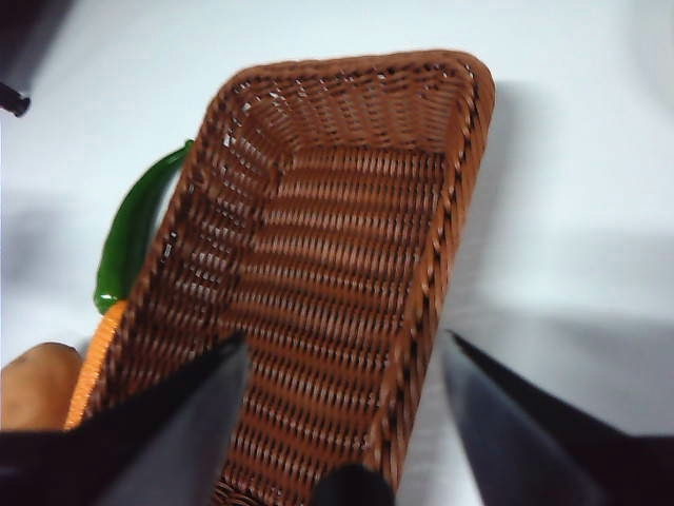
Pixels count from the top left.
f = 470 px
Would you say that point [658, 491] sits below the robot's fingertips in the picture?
yes

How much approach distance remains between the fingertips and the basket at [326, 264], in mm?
176 millimetres

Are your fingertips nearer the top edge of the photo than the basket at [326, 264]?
no

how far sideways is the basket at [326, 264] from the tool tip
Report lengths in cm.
left: 1.2 centimetres

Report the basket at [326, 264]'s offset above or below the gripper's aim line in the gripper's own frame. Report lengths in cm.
down: 4.5 centimetres

